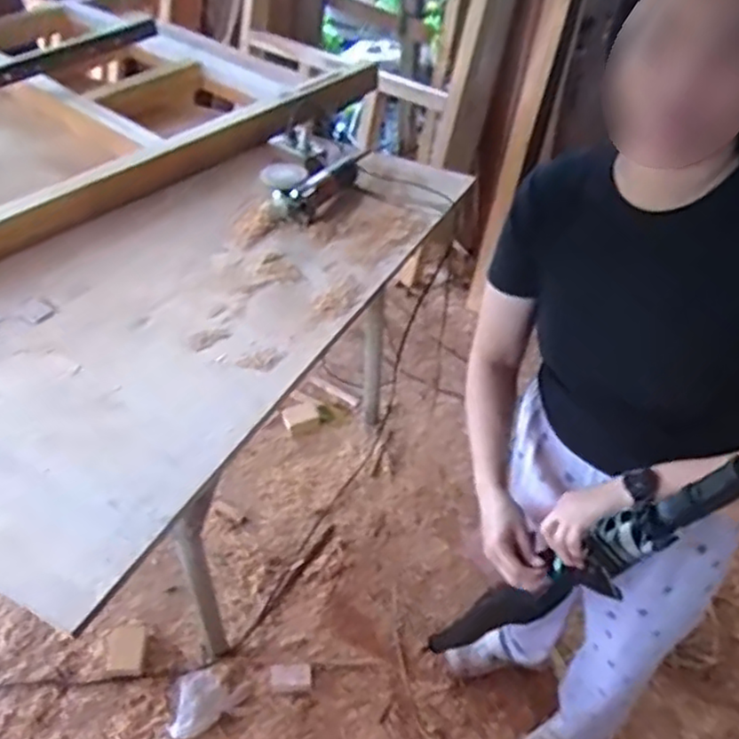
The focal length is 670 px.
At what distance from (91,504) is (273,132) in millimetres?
964

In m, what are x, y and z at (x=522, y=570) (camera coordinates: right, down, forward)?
(0.188, 0.249, 0.840)

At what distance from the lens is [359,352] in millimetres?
2295

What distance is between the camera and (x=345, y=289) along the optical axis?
47.40 inches

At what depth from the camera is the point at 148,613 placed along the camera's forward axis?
165.8 cm

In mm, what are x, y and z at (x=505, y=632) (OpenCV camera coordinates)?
(289, 562, 1448)

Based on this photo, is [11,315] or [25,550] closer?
[25,550]

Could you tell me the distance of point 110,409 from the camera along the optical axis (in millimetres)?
993

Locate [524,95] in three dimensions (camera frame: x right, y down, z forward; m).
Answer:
(0.477, -0.849, 2.124)

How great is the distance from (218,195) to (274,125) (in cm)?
22.6

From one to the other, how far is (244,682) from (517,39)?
6.859ft

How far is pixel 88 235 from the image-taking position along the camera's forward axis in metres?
1.297

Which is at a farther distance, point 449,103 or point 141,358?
point 449,103

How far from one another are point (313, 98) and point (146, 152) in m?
0.410

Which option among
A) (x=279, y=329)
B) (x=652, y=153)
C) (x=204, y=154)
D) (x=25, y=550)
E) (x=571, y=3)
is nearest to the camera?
(x=652, y=153)

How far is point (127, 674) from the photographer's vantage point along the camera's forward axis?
1521 mm

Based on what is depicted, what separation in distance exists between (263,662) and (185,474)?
83.8 centimetres

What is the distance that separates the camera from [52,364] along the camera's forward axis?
1054 millimetres

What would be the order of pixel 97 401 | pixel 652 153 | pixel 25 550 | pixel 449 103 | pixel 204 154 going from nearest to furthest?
pixel 652 153, pixel 25 550, pixel 97 401, pixel 204 154, pixel 449 103

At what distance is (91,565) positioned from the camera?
79.8cm

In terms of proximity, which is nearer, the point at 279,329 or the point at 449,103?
the point at 279,329

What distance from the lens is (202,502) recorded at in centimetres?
118.2

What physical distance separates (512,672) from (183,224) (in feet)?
4.025
